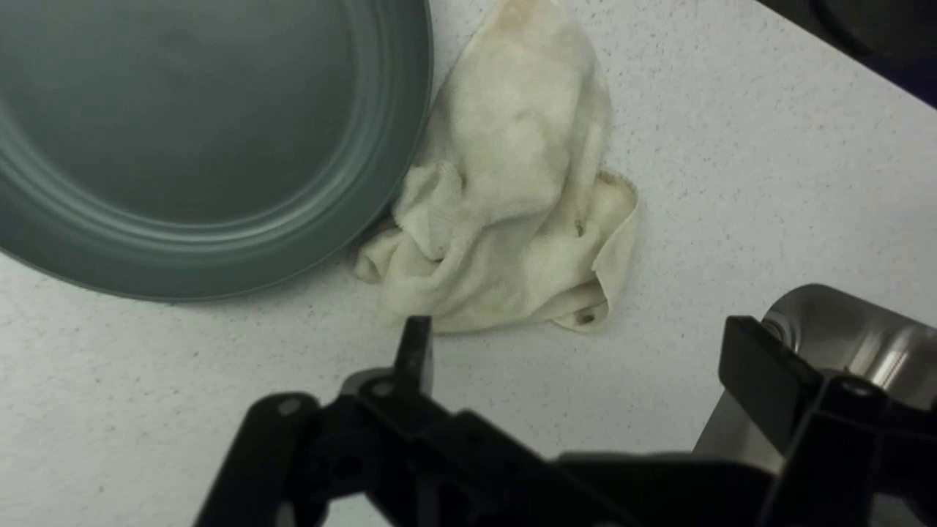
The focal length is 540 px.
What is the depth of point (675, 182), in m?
0.372
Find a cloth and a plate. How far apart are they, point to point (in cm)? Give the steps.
Cloth: pixel (512, 197), depth ≈ 30.3 cm
Plate: pixel (184, 110), depth ≈ 28.4 cm
Difference across the image ≈ 18.0 cm
Depth difference = 30.3 − 28.4 = 1.9 cm
Total distance = √(difference across the image² + depth difference²) = √(18.0² + 1.9²) = 18.1 cm
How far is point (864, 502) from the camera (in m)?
0.076
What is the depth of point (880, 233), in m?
0.434
